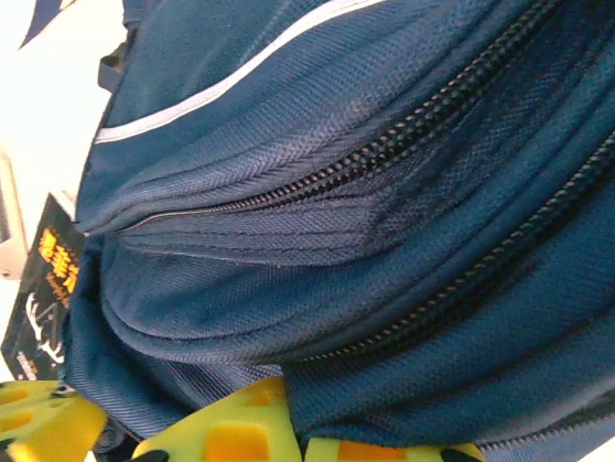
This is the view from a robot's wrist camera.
**Question:** How far is point (386, 247) from where the picture was taken (millimetres)? Number only.
**Answer:** 86

**Question:** Next, the distance between point (46, 225) and point (187, 352). [millimetres] Number only.
**Answer:** 394

**Question:** Point (187, 352) is it farther from camera than point (610, 114)?
**Answer:** yes

**Question:** Find the difference in distance from the camera, point (46, 225) versus point (462, 30). [millimetres] Number only.
**Answer:** 343

